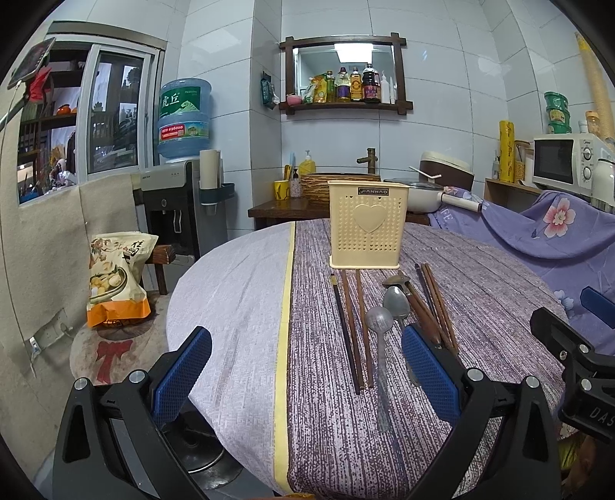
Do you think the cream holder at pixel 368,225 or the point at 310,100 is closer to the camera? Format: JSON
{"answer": "cream holder at pixel 368,225"}
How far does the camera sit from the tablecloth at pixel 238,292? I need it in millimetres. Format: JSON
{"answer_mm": 353}
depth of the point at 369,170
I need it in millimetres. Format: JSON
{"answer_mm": 1195}
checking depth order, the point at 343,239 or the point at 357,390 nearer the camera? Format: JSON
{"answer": "point at 357,390"}
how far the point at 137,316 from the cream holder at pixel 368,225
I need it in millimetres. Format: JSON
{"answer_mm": 508}
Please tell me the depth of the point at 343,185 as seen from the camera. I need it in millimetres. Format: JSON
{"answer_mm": 371}
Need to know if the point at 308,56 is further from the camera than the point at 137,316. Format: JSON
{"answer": true}
